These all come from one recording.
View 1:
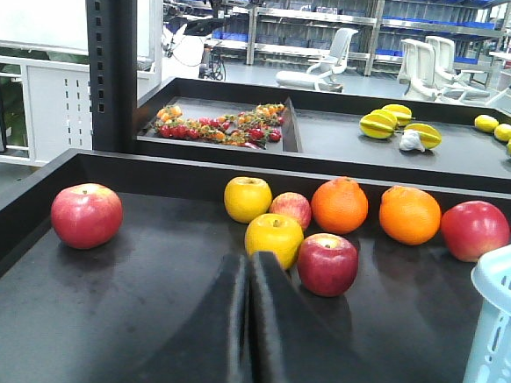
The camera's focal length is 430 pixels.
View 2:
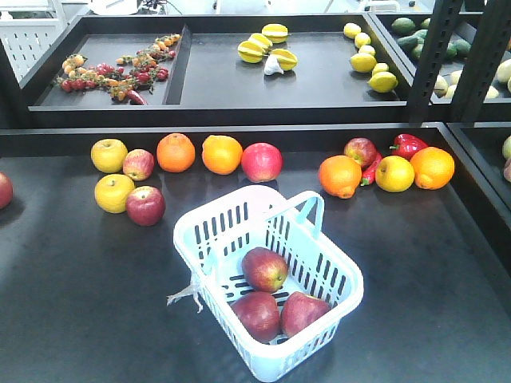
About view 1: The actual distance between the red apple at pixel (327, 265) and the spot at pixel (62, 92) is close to one hundred twenty-five centimetres.
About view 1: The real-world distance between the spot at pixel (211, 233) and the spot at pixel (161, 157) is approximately twenty-six centimetres.
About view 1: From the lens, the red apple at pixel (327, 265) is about fifty-six centimetres away.
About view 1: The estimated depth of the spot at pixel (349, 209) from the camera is seventy-one centimetres.
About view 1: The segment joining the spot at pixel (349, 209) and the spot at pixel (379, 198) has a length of eleven centimetres.
